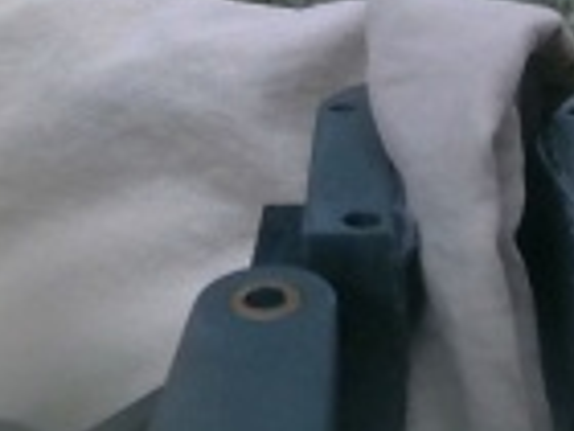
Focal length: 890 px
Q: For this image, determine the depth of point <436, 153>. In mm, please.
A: Roughly 86 mm.
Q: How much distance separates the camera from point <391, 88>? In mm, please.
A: Roughly 93 mm.
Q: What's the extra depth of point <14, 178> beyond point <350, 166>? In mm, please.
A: Roughly 54 mm.
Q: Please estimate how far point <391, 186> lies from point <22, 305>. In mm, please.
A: Roughly 70 mm.
